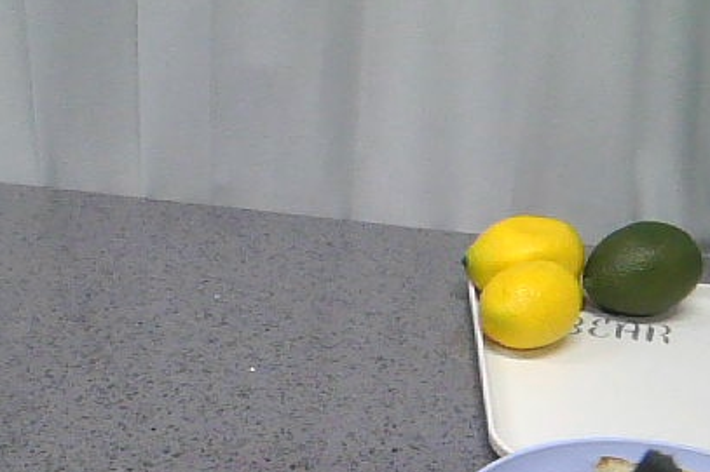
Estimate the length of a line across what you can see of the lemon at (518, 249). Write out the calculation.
Real span ≈ 8.2 cm
Opposite edges: (464, 256), (581, 241)
Span in the image = √((581 − 464)² + (256 − 241)²) = 118 px
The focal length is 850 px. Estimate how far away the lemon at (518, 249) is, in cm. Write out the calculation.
Distance from the camera = focal length × real span / span in the image = 850 × 8.2 / 118 = 59.1 cm
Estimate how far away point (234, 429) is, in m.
0.46
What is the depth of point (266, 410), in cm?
48.0
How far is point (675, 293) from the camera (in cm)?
59.9
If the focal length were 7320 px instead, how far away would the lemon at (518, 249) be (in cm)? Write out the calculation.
Distance from the camera = focal length × real span / span in the image = 7320 × 8.2 / 118 = 508.7 cm
